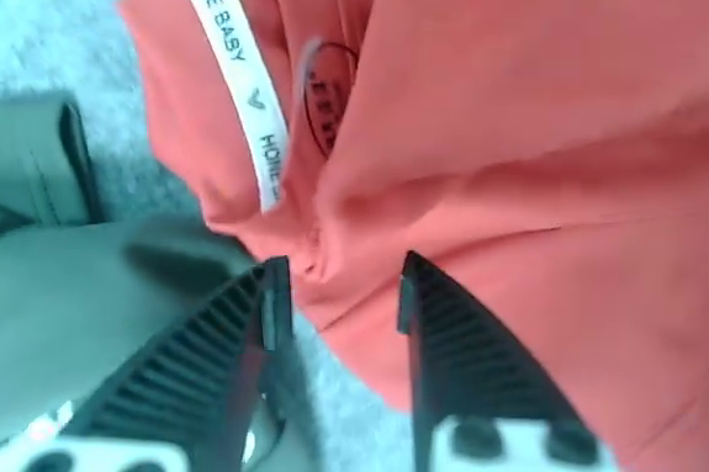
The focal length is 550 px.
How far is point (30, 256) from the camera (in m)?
0.142
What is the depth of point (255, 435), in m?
0.155
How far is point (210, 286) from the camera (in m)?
0.150
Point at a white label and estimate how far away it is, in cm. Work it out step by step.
Pixel: (232, 67)
Opposite edges: (225, 79), (265, 65)
Span in the image = √((265 - 225)² + (79 - 65)²) = 42 px
Physical span ≈ 1.0 cm
Distance from the camera = focal length × physical span / span in the image = 550 × 1.0 / 42 = 13.1 cm
